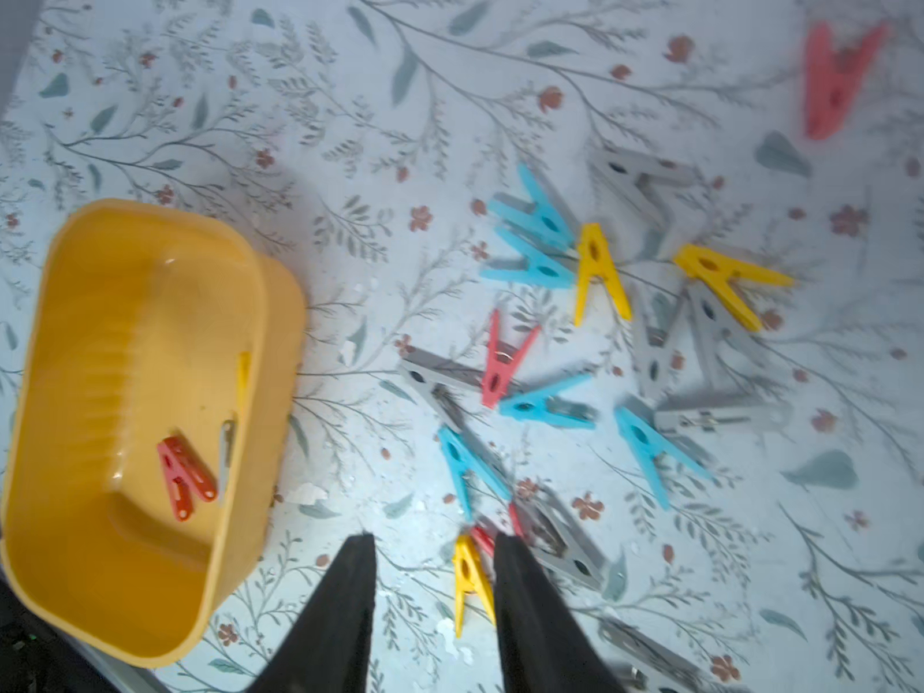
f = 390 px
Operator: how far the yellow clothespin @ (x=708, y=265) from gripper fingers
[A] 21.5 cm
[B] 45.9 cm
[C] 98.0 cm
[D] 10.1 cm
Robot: A
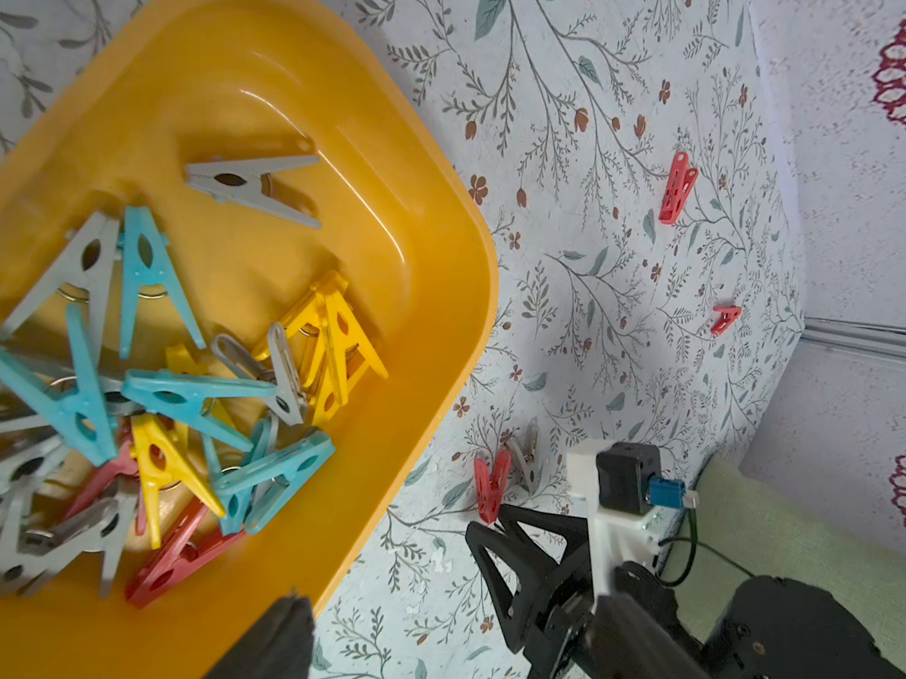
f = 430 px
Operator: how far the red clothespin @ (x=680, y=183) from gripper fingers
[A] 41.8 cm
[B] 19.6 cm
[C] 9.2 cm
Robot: A
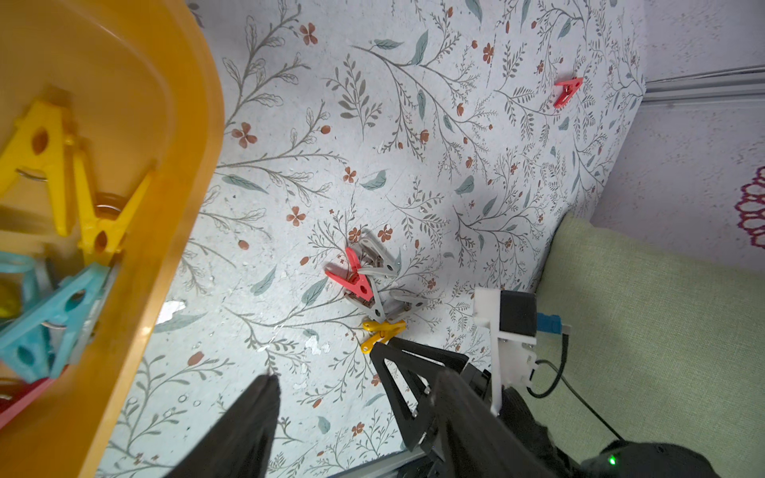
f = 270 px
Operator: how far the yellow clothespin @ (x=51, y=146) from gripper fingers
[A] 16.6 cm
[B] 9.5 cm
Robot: A
